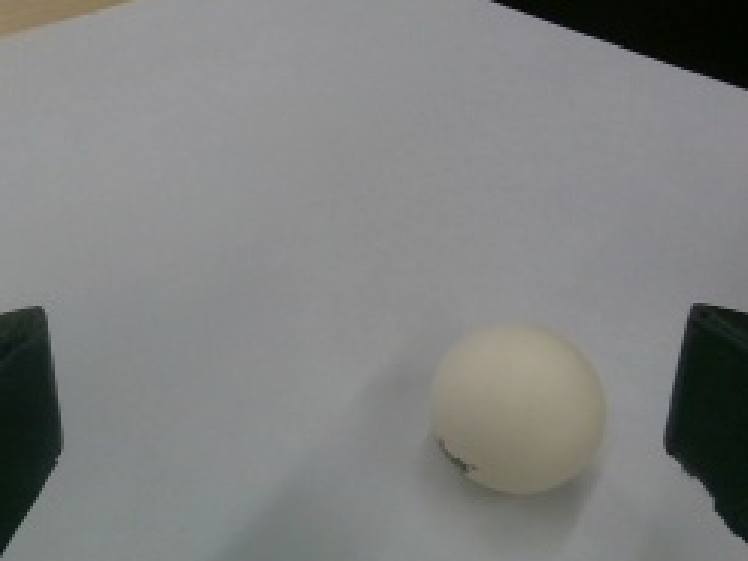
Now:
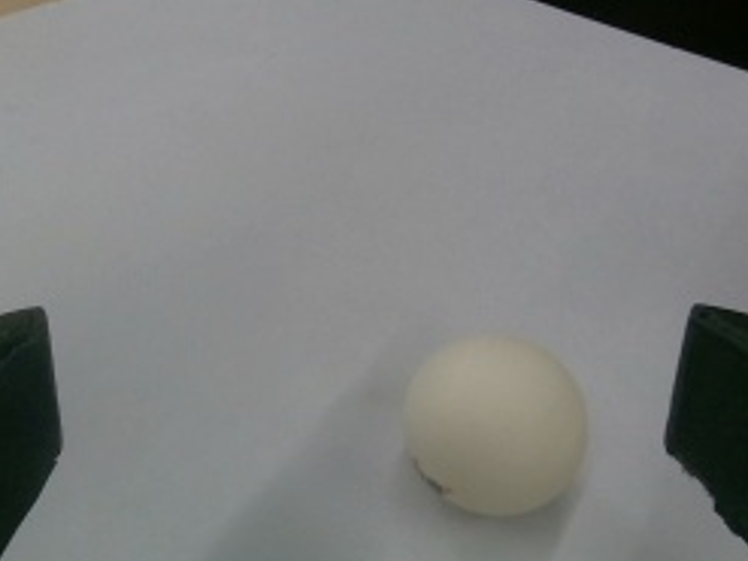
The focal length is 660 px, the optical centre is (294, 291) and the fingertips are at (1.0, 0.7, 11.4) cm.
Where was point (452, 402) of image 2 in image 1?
[478, 384]
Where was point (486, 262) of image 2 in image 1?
[505, 264]
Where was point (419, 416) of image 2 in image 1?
[446, 398]
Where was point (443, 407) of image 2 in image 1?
[470, 389]
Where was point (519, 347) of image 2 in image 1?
[542, 335]
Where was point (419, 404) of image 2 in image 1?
[446, 387]
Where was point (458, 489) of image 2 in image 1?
[483, 467]
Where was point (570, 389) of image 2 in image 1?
[590, 377]
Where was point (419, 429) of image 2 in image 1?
[445, 412]
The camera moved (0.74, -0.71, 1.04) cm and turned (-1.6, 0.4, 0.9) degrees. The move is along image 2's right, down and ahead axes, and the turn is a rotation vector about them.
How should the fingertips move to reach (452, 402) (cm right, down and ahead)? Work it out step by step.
Same point in image 1: (478, 384)
Lens distortion: small
With the camera's turn undone = (478, 384) rotated by (1.6, -0.4, -0.9) degrees = (474, 362)
Disparity in y = 362 − 402 = -40 px
Pixels from centre = 362 − 291 = 71 px
Depth = (focal length × move down − pixels from centre × move ahead) / disparity = (660 × (-0.71) − 71 × 1.04) / (-40) = (-468.6 − 73.84) / (-40) = -542.44 / (-40) = 13.6 cm
Right of the camera = (x − centre x) × depth / focal length = (452 − 294) × 13.6 / 660 = 3.3 cm
Down from the camera = (y − centre y) × depth / focal length = (402 − 291) × 13.6 / 660 = 2.3 cm
From the fingertips = (right, down, depth) − fingertips = (3.3, 2.3, 13.6) − (1.0, 0.7, 11.4) = (2.3, 1.6, 2.2) cm
Between the fingers? no
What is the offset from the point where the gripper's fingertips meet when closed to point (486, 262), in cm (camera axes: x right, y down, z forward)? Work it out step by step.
Same point in image 1: (505, 264)
Lens distortion: small
With the camera's turn undone = (505, 264) rotated by (1.6, -0.4, -0.9) degrees = (500, 242)
Disparity in y = 242 − 262 = -20 px
Pixels from centre = 242 − 291 = -49 px
Depth = (focal length × move down − pixels from centre × move ahead) / disparity = (660 × (-0.71) − (-49) × 1.04) / (-20) = (-468.6 − (-50.96)) / (-20) = -417.64 / (-20) = 20.9 cm
Right of the camera = (x − centre x) × depth / focal length = (486 − 294) × 20.9 / 660 = 6.1 cm
Down from the camera = (y − centre y) × depth / focal length = (262 − 291) × 20.9 / 660 = -0.9 cm
From the fingertips = (right, down, depth) − fingertips = (6.1, -0.9, 20.9) − (1.0, 0.7, 11.4) = (5.1, -1.6, 9.5) cm
Between the fingers? no
